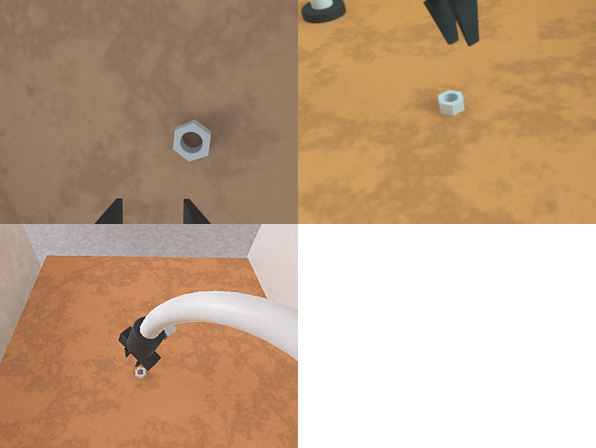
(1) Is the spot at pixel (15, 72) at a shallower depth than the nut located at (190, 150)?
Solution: No.
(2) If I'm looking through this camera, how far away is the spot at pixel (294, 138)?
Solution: 175 millimetres.
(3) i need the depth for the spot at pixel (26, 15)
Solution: 234 millimetres.
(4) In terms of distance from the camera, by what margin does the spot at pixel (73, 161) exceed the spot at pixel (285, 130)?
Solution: 72 millimetres.
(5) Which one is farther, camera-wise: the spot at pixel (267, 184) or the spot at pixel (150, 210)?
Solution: The spot at pixel (150, 210).
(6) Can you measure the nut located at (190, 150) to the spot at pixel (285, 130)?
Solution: 84 millimetres.
